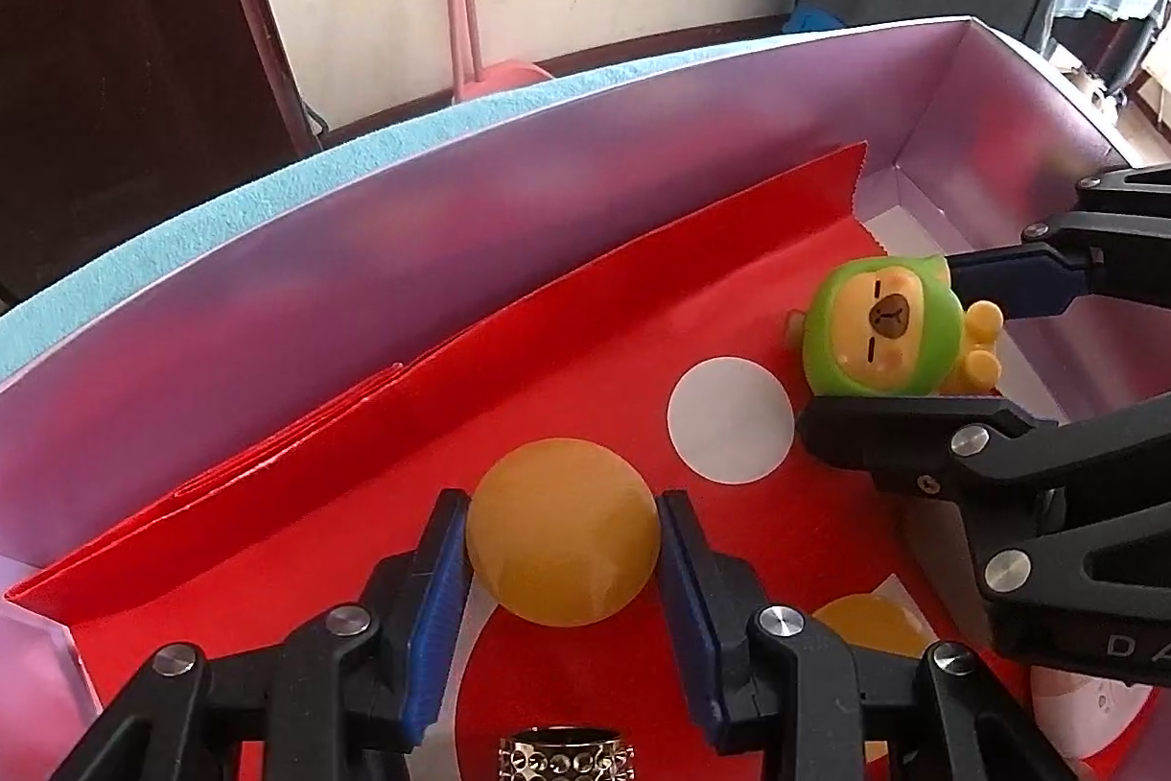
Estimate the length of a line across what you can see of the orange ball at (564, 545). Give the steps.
Actual span ≈ 3.7 cm
Endpoints: (564, 437), (564, 627)
Apparent span = 627 - 437 = 190 px
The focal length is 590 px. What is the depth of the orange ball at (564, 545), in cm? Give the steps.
Depth = focal length * actual span / apparent span = 590 * 3.7 / 190 = 11.5 cm
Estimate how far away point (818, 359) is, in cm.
12.2
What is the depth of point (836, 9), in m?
1.029
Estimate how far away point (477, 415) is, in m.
0.133
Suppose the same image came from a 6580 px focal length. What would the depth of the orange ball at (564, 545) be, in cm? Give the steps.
Depth = focal length * actual span / apparent span = 6580 * 3.7 / 190 = 128.1 cm
